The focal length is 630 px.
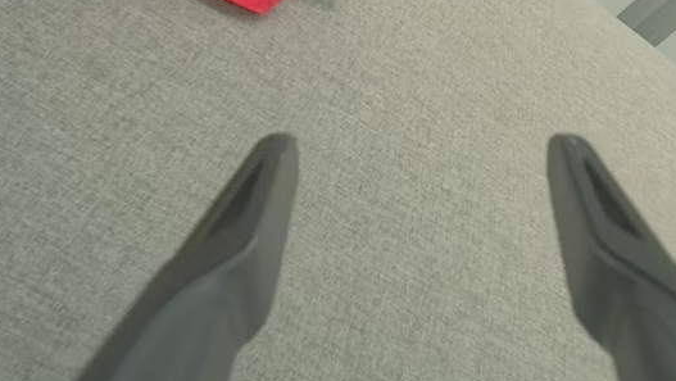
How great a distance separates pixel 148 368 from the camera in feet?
0.230

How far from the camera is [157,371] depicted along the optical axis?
0.230 ft

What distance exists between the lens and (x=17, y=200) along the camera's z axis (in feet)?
0.583

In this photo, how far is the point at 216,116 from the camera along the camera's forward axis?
0.711 feet

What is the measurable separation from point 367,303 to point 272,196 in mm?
127

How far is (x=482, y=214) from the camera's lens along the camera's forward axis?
0.831ft

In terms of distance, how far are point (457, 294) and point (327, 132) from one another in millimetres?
76

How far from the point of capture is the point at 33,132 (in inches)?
7.36

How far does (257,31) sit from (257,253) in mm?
175

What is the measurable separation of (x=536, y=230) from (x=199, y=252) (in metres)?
0.208

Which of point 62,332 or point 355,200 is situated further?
point 355,200

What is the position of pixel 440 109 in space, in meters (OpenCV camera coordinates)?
(0.045, -0.036, 0.271)

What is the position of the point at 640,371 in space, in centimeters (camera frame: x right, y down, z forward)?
(3.4, 2.1, 7.0)

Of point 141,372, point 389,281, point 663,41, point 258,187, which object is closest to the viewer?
point 141,372

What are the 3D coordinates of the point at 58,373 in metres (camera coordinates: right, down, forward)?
(-0.069, 0.045, 0.167)

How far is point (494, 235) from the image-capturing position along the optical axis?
251mm

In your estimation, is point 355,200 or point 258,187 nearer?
point 258,187

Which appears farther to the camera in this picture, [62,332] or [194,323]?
[62,332]

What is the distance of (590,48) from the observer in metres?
0.384

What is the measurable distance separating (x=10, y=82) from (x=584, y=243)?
0.172 meters

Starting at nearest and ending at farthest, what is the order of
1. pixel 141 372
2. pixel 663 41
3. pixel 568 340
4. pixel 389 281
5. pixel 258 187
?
pixel 141 372 → pixel 258 187 → pixel 389 281 → pixel 568 340 → pixel 663 41

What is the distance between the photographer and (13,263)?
171 millimetres

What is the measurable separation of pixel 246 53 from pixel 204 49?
16mm
